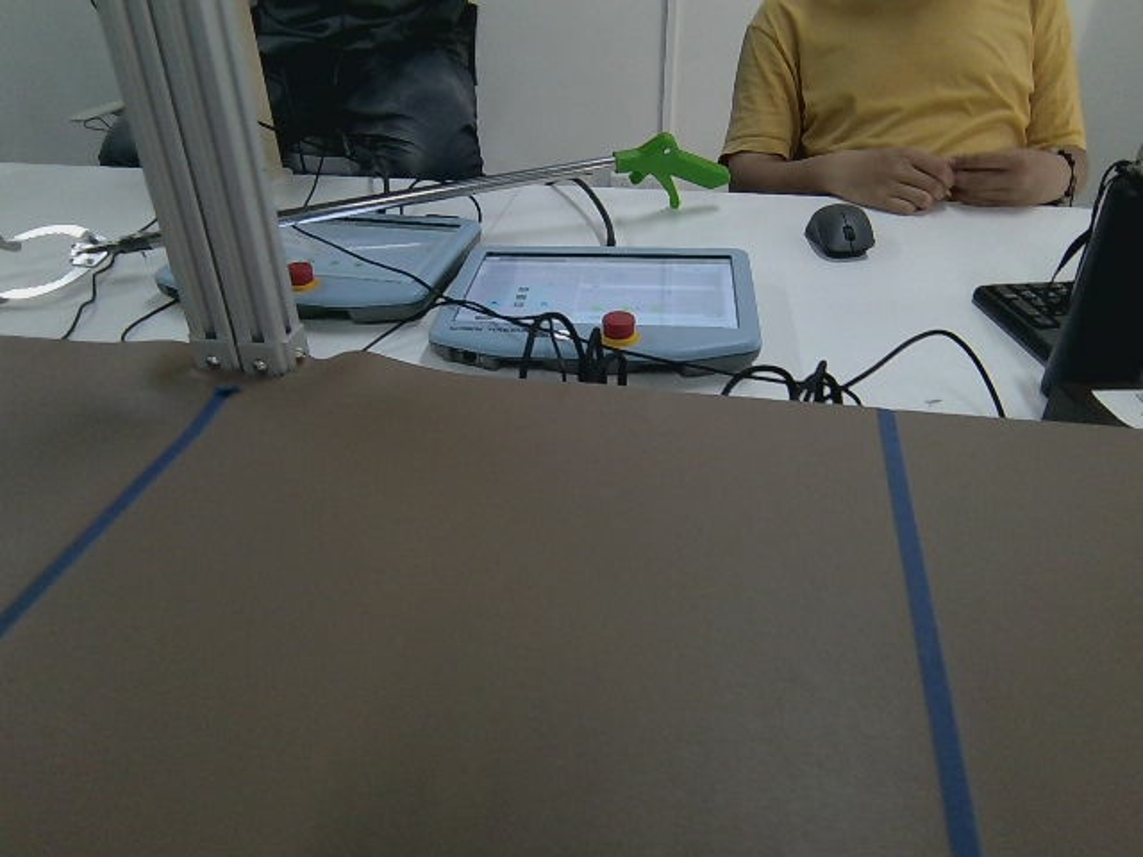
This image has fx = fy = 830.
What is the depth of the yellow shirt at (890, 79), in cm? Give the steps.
True size ≈ 50.1 cm
Edges: (736, 79), (1077, 79)
Apparent size = 1077 - 736 = 341 px
Depth = focal length × true size / apparent size = 830 × 50.1 / 341 = 121.9 cm
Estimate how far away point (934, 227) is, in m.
1.009
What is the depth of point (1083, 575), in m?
0.381
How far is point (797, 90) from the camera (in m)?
1.291
